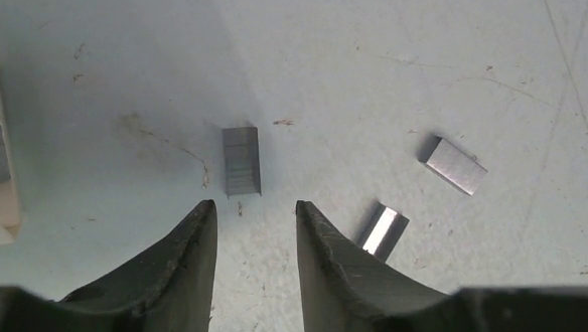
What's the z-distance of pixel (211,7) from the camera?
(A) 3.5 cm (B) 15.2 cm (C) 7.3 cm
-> (B) 15.2 cm
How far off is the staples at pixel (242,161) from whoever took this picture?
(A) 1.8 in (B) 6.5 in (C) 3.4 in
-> (B) 6.5 in
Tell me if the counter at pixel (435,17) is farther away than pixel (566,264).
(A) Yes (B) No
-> (B) No
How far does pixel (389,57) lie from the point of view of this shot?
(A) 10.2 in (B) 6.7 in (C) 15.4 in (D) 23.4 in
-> (B) 6.7 in
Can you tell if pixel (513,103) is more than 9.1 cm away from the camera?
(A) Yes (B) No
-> (A) Yes
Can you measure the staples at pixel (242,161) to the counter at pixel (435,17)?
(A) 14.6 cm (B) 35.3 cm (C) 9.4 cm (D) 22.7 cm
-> (C) 9.4 cm
